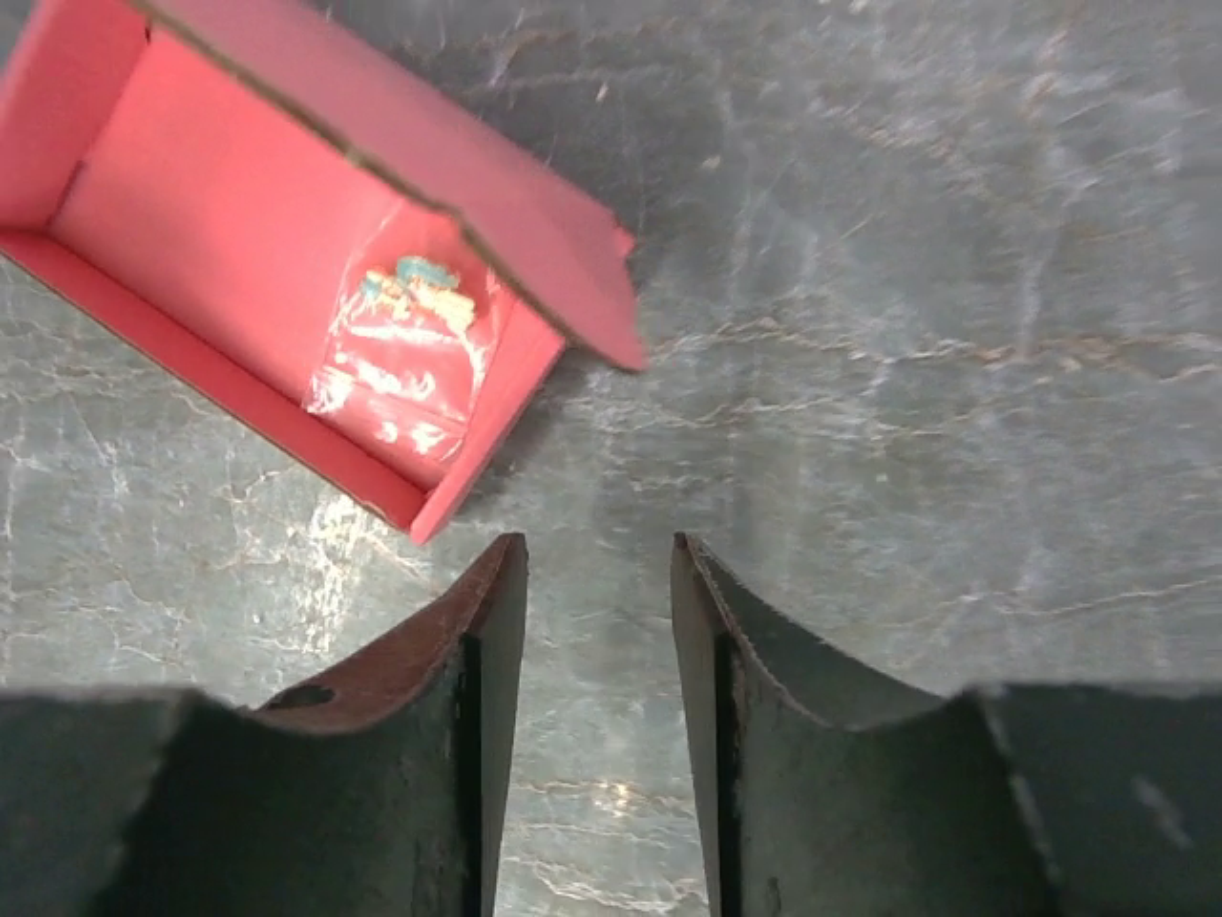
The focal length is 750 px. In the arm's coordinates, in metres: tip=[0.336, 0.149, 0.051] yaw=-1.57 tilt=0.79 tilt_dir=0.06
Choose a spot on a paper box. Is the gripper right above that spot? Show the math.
Paper box: at (205, 151)
Where the gripper would land: (606, 519)
Offset right in the picture ≈ -0.096 m
Offset up in the picture ≈ 0.090 m
Picture right, in the arm's axes = (cos(yaw), sin(yaw)) = (cos(-1.57), sin(-1.57)) = (0.001, -1.000)
Picture up, in the arm's axes = (-sin(yaw), cos(yaw)) = (1.000, 0.001)
Move = offset right × picture right + offset up × picture up = -0.096 × (0.001, -1.000) + 0.090 × (1.000, 0.001) = (0.090, 0.096) m
New position = tip + move = (0.336, 0.149) + (0.090, 0.096) = (0.426, 0.245) m
Length of the move = √(0.090² + 0.096²) = 0.132 m
Lined up (within 0.02 m)? 0.132 ≥ 0.02, so no
